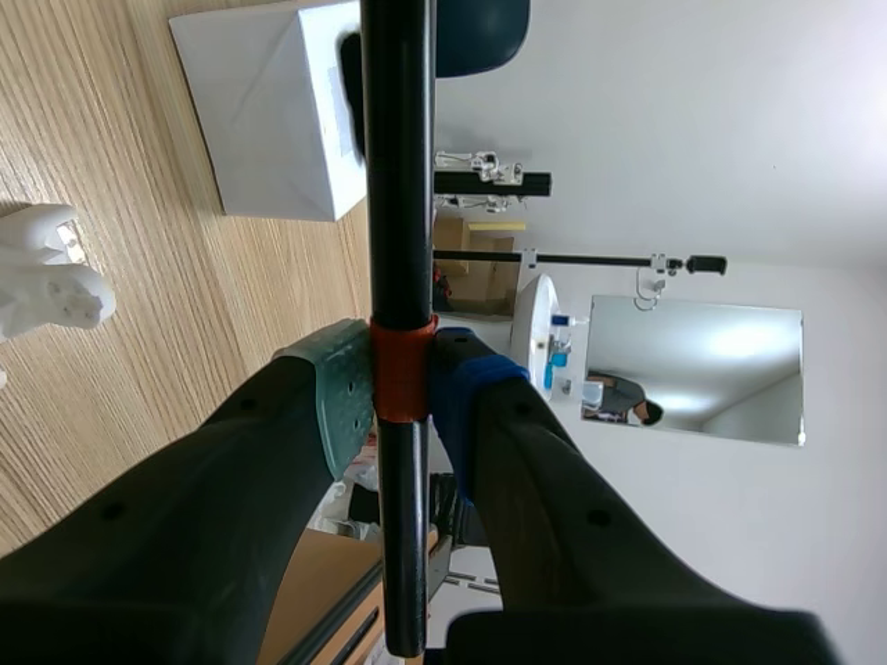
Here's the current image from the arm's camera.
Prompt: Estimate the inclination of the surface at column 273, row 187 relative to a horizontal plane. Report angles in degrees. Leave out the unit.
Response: 89

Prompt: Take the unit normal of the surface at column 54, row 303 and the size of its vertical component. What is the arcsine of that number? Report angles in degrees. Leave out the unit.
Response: 24

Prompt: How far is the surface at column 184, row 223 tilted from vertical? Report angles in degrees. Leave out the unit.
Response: 90

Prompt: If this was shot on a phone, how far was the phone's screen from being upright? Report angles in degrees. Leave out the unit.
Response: 16

